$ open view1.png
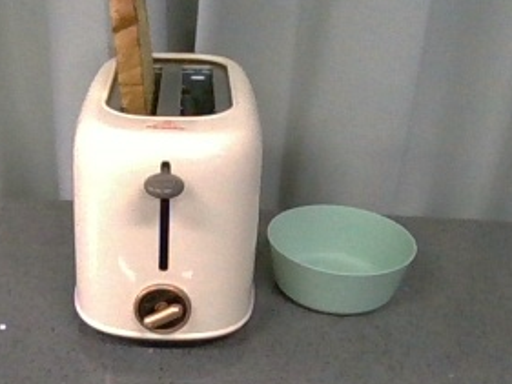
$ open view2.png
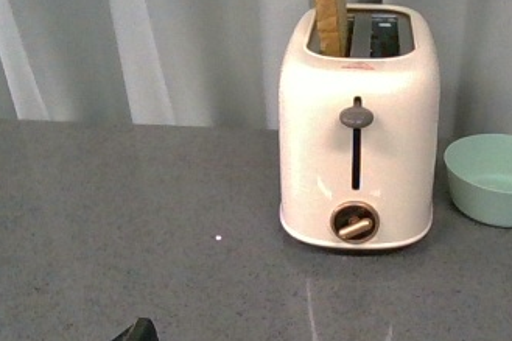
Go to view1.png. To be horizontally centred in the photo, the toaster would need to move right.
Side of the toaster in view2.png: right.
